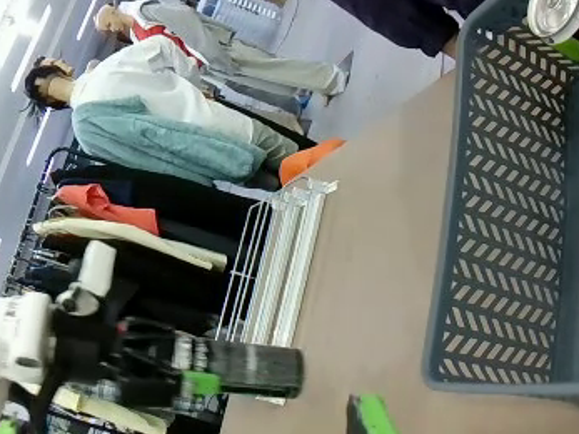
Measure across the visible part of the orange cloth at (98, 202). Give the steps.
True span ≈ 34.2 cm
Endpoints: (64, 187), (157, 229)
Span in the image = √((157 - 64)² + (229 - 187)²) = 102 px
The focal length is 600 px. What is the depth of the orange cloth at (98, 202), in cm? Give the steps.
Depth = focal length · true span / span in the image = 600 · 34.2 / 102 = 201.2 cm
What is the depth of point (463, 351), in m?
0.388
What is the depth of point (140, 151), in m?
2.217
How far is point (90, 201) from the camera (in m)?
1.979
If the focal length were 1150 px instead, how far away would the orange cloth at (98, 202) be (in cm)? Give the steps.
Depth = focal length · true span / span in the image = 1150 · 34.2 / 102 = 385.6 cm
